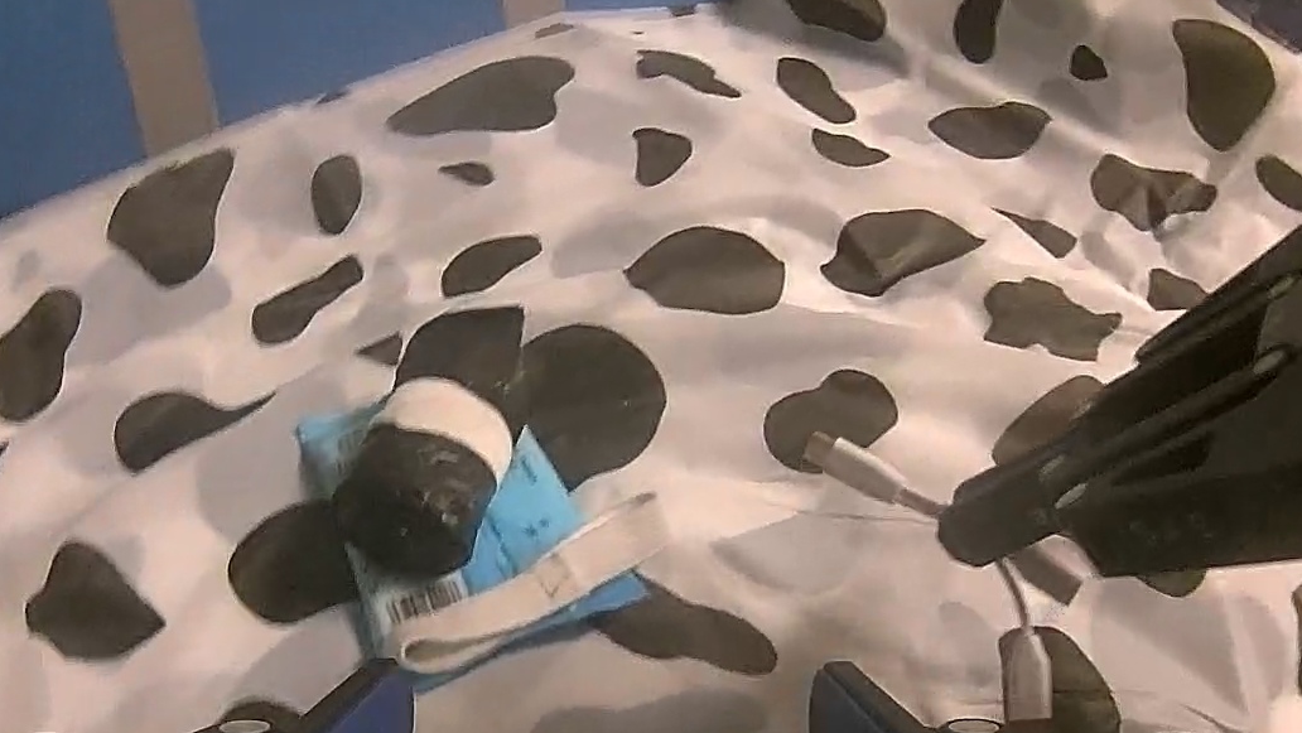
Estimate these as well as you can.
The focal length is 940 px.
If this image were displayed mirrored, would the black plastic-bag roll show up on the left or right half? Right
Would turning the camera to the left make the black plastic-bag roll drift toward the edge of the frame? No
